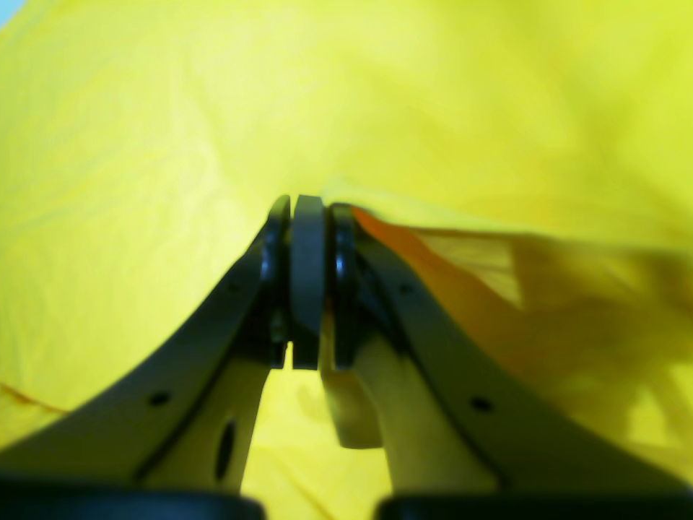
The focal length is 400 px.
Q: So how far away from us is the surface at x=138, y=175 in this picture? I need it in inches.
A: Maybe 10.2 in.
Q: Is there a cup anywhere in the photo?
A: No, there's no cup.
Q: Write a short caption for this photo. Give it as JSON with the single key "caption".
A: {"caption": "A dark robot gripper in front of folded yellow fabric"}
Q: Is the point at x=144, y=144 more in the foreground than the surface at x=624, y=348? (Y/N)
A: N.
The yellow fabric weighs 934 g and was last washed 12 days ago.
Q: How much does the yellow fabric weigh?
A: 934 g
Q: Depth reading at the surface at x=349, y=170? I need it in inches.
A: Somewhere near 7.7 in.
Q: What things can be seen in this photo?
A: A dark two-fingered gripper and bright yellow fabric with an orange patch in its fold.
